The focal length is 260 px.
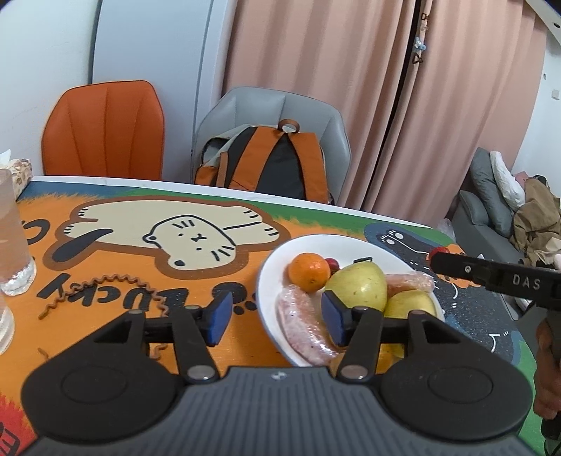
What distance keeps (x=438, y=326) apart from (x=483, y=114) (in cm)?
209.8

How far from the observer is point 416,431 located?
37mm

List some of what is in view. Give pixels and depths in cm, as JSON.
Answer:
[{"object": "plate", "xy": [351, 246], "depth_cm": 31.6}, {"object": "large yellow-green pear", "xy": [358, 285], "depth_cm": 21.6}, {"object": "table", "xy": [116, 260], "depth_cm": 26.4}]

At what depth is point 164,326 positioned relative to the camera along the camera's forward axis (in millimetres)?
89

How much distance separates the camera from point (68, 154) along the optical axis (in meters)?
0.666

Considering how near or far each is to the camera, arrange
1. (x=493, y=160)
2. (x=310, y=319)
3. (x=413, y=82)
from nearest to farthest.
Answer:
1. (x=310, y=319)
2. (x=413, y=82)
3. (x=493, y=160)

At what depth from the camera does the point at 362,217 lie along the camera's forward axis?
467mm

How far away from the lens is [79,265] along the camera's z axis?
0.240 meters

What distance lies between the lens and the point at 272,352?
0.716ft

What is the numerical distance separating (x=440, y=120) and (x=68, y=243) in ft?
6.138

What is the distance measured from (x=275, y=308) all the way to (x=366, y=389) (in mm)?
175

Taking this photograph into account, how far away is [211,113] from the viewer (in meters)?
0.710

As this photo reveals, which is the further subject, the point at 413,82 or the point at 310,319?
the point at 413,82

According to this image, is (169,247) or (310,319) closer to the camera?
(310,319)

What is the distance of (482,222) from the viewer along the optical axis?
150.1 cm

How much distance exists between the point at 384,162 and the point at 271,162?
3.613 feet

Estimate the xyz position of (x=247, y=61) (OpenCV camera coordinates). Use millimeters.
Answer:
(-161, -908, 1163)

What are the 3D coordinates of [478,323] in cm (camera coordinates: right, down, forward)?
(29.4, 13.3, 28.1)
